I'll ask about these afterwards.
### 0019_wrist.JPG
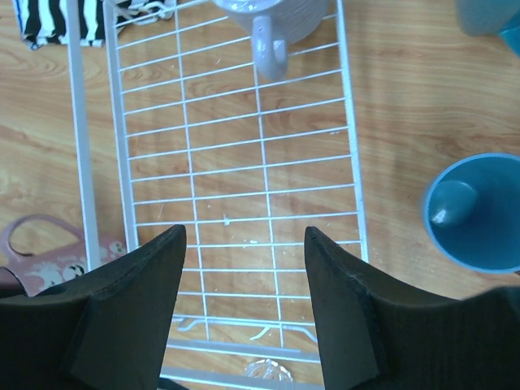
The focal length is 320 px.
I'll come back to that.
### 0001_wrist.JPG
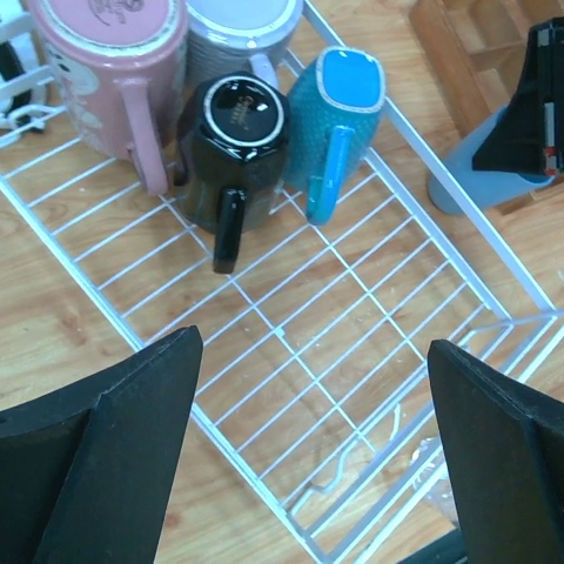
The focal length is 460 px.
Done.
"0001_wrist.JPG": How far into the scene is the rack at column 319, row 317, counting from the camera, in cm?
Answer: 42.5
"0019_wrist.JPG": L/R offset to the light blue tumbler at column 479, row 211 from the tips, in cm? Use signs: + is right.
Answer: 21.0
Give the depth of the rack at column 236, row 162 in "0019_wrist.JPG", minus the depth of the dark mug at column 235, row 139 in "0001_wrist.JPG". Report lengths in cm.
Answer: 10.8
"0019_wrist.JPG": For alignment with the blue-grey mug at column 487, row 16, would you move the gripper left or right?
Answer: right
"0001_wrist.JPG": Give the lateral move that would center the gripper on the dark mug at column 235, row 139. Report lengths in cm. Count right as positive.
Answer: -4.9
